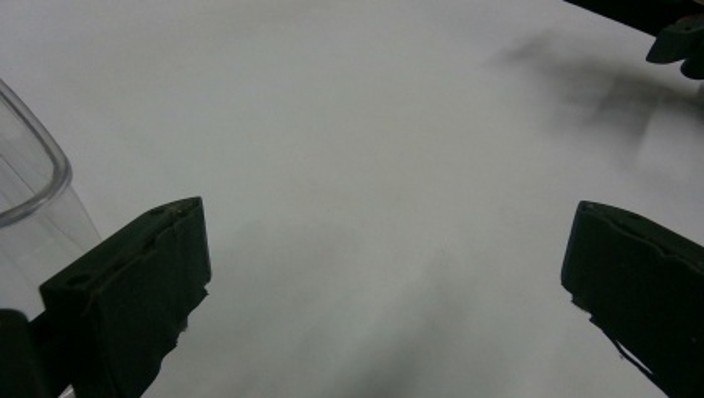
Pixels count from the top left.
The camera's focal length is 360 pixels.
estimated depth of pixel <122, 20> (meters): 0.255
spatial distance pixel <122, 20> to pixel <405, 368> (meters): 0.292
measured depth of pixel <191, 153> (meters): 0.186
pixel <477, 221> observed depth (meters): 0.191
est. distance pixel <127, 47> to pixel <376, 274> (meters): 0.222
pixel <39, 123> observed depth (meters): 0.181
depth at pixel <127, 47> (meters): 0.236
pixel <376, 274> depth from viewpoint (meters): 0.160
